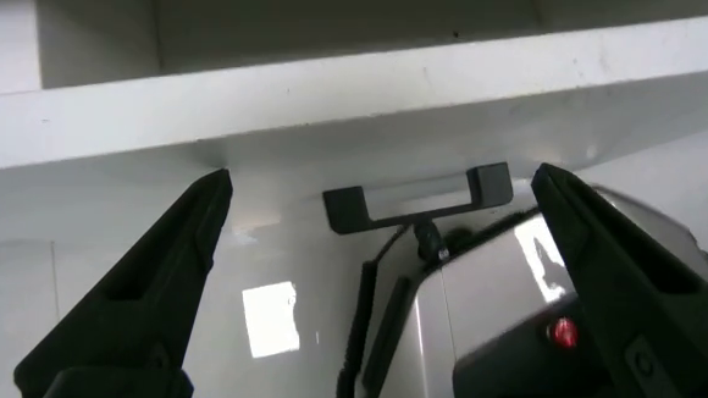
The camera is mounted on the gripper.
the point at (515,382) camera depth: 420 mm
the point at (499,88) camera depth: 103 mm
the point at (265,380) camera depth: 558 mm
